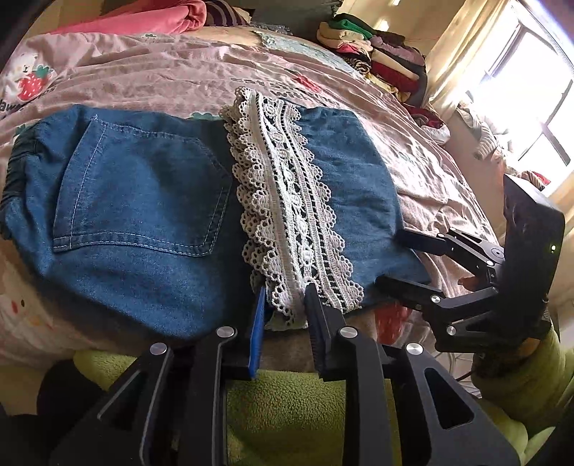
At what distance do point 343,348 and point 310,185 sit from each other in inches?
4.55

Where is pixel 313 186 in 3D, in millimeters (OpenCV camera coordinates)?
(21, -37, 158)

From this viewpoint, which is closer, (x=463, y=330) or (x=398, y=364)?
(x=398, y=364)

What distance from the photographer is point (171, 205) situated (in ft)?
0.389

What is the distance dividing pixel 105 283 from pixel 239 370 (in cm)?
7.0

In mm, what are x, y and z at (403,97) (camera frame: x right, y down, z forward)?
(1016, -1197, 1423)

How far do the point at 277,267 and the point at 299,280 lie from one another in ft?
0.046

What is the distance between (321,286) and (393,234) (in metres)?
0.106

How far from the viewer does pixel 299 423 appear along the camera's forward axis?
75 millimetres

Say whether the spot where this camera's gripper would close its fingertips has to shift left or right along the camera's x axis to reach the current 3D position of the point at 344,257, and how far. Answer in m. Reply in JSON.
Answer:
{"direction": "right", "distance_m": 0.041}

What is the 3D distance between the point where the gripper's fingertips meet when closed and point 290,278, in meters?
0.020

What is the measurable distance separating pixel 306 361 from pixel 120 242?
13.3 cm

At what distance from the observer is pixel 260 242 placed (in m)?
0.119

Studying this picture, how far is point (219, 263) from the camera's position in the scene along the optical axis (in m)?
0.119

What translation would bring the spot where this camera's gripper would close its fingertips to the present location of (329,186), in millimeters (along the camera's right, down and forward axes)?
(35, -74, 37)

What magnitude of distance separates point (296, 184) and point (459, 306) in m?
0.142

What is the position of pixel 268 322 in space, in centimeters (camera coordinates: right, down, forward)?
(-0.9, 4.5, 10.8)

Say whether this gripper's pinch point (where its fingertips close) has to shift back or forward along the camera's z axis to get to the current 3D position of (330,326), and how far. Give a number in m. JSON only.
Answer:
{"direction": "back", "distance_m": 0.048}

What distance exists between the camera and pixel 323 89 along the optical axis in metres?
0.378

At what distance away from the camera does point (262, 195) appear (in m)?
0.129

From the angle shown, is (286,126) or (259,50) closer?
(286,126)

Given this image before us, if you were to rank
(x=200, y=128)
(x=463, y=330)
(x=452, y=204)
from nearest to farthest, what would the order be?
(x=463, y=330) < (x=200, y=128) < (x=452, y=204)

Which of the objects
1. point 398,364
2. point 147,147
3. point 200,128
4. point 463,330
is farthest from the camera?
point 200,128

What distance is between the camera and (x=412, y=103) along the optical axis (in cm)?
140.9

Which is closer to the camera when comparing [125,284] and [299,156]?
[125,284]

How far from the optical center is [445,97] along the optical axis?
117.1 cm

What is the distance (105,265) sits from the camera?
76mm
